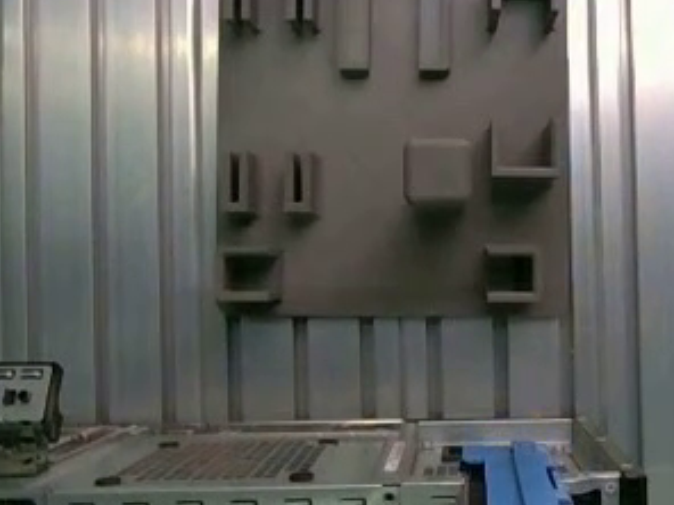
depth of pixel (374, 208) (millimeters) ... 536
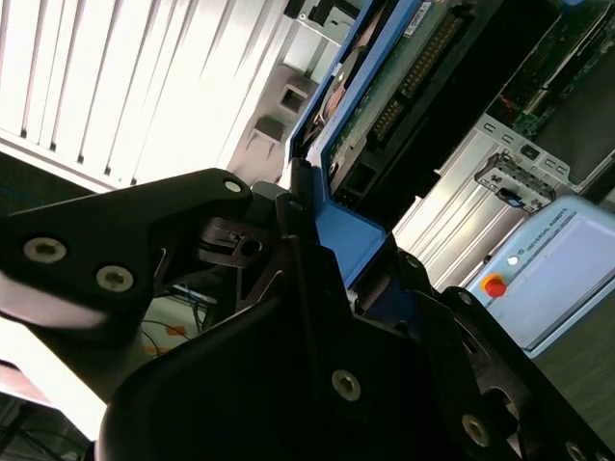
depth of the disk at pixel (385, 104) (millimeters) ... 125
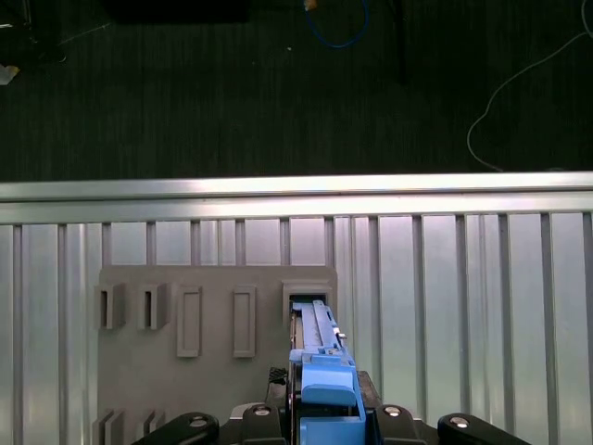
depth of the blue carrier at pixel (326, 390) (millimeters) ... 112
